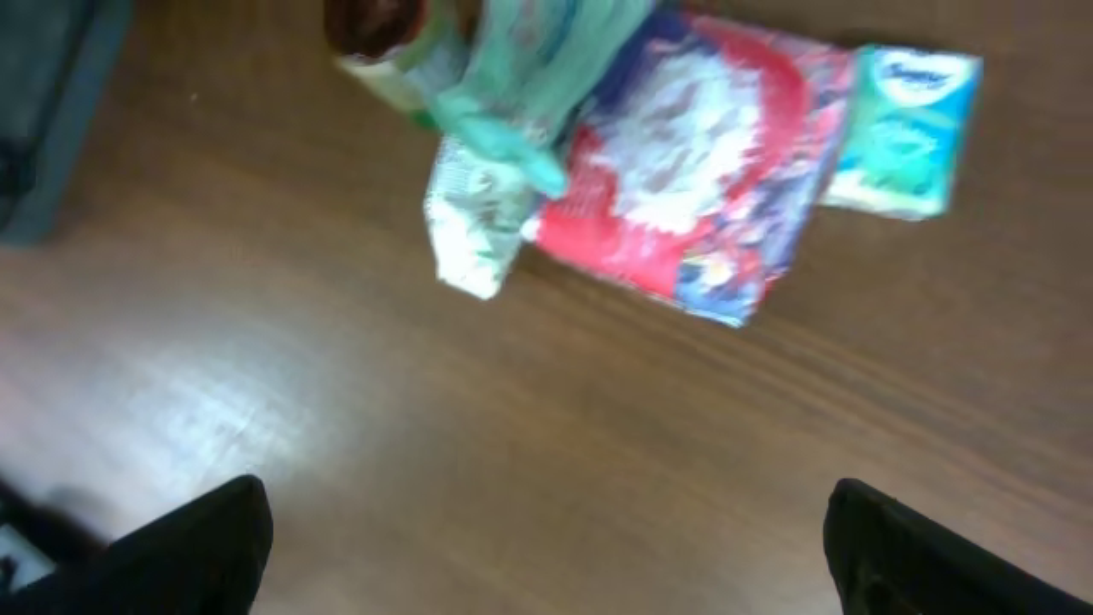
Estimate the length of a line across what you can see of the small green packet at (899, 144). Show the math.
Actual size ≈ 7.9 cm
Edge pixels: (882, 214), (923, 51)
Apparent size = √((923 - 882)² + (214 - 51)²) = 168 px
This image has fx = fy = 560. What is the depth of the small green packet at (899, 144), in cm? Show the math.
Depth = focal length · actual size / apparent size = 560 · 7.9 / 168 = 26.3 cm
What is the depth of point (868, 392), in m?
0.279
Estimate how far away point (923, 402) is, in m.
0.272
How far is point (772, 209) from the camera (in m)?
0.244
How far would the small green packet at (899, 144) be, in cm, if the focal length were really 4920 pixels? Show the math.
Depth = focal length · actual size / apparent size = 4920 · 7.9 / 168 = 231.4 cm
